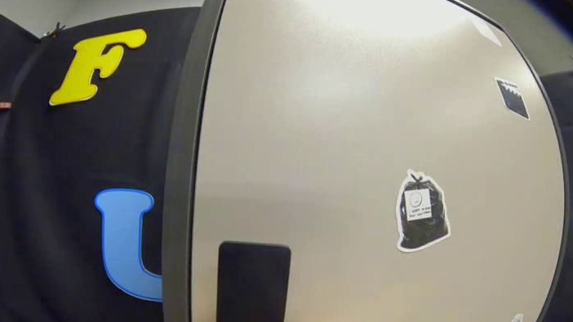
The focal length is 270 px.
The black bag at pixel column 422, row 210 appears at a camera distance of 0.14 meters.
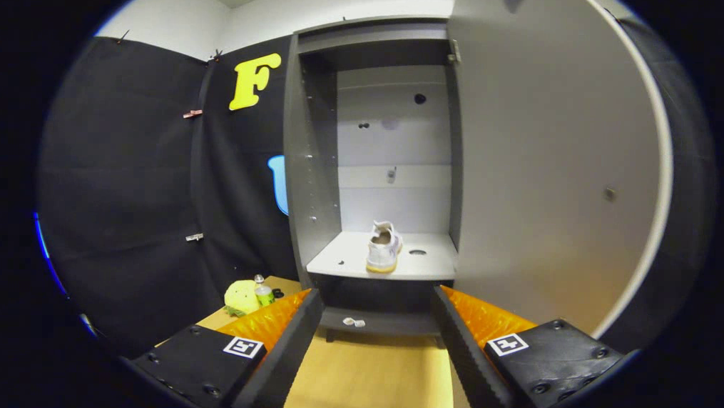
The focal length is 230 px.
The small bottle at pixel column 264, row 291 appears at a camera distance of 0.64 meters.
